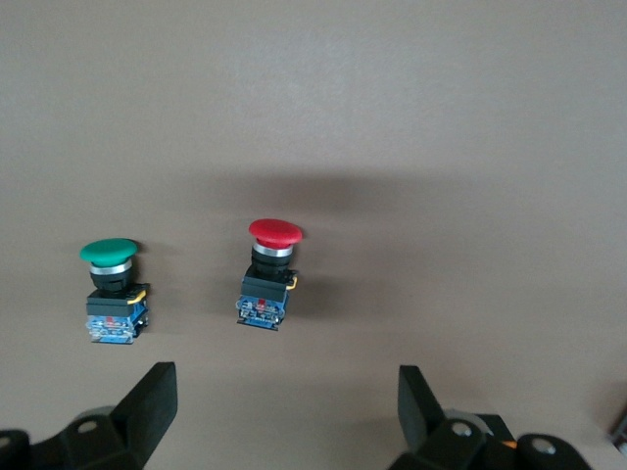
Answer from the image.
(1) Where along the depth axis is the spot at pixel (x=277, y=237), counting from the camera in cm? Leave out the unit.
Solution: 26.8
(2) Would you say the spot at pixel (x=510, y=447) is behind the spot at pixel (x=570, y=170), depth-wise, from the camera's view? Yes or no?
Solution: No.
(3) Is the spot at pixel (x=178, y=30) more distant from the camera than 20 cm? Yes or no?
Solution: Yes.
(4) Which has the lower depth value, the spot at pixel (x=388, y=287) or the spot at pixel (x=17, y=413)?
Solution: spot at pixel (x=388, y=287)
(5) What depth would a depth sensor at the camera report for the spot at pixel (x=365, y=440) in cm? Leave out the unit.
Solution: 34.5
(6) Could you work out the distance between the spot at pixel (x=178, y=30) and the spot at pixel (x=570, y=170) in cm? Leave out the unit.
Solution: 29.5
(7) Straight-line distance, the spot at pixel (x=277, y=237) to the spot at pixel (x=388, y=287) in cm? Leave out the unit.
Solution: 10.0
